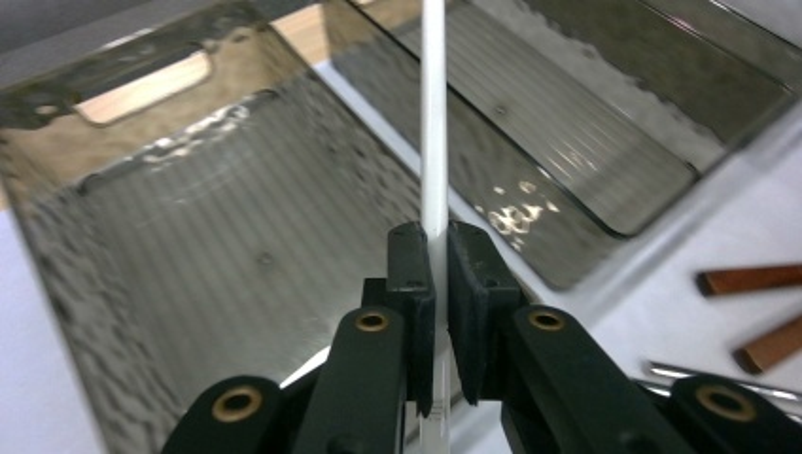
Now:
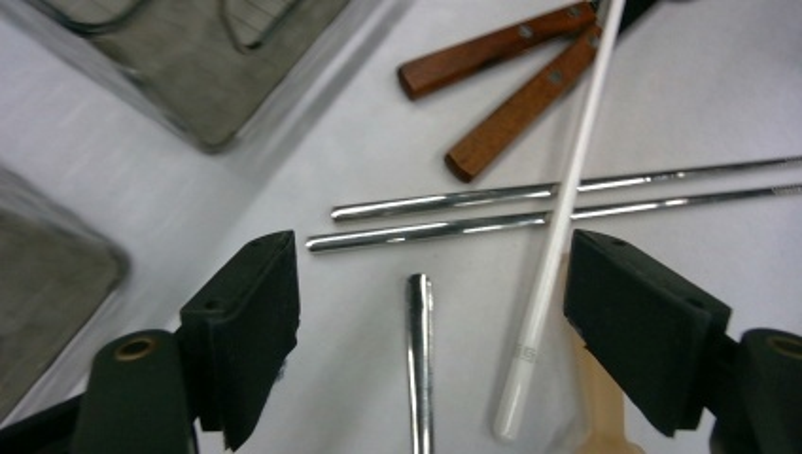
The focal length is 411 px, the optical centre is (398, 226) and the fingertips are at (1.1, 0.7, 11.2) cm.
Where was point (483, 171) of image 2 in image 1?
[769, 368]
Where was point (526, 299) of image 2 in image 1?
out of view
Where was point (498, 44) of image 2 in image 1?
[782, 275]
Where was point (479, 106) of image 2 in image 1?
[759, 316]
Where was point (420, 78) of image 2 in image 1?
[723, 286]
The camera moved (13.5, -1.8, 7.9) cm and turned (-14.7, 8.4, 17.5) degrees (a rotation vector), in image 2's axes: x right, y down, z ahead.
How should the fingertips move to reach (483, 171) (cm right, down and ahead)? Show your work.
In image 1: (769, 368)
Lens distortion: small
Without the rotation = (769, 368) rotated by (14.7, -8.4, -17.5) degrees = (673, 157)
Disparity in x = 673 - 483 = 190 px
Pixels from centre = 673 - 398 = 275 px
Depth = (focal length × move right - pixels from centre × move ahead) / disparity = (411 × 13.5 - 275 × 7.9) / 190 = (5548.5 - 2172.5) / 190 = 3376 / 190 = 17.8 cm
Right of the camera = (x - centre x) × depth / focal length = (483 - 398) × 17.8 / 411 = 3.7 cm
Down from the camera = (y - centre y) × depth / focal length = (171 - 226) × 17.8 / 411 = -2.4 cm
Offset = (right, down, depth) - fingertips = (3.7, -2.4, 17.8) - (1.1, 0.7, 11.2) = (2.6, -3.1, 6.6) cm
If I closed now, would that point be between the fingertips? no
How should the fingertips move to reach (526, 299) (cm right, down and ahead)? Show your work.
In image 1: out of view, so can't triangulate
Depth by eye ≈ 16.4 cm
Right of the camera = (x - centre x) × depth / focal length = (526 - 398) × 16.4 / 411 = 5.1 cm
Down from the camera = (y - centre y) × depth / focal length = (299 - 226) × 16.4 / 411 = 2.9 cm
Offset = (right, down, depth) - fingertips = (5.1, 2.9, 16.4) - (1.1, 0.7, 11.2) = (4.0, 2.2, 5.2) cm
If I closed now, would that point be between the fingertips? no
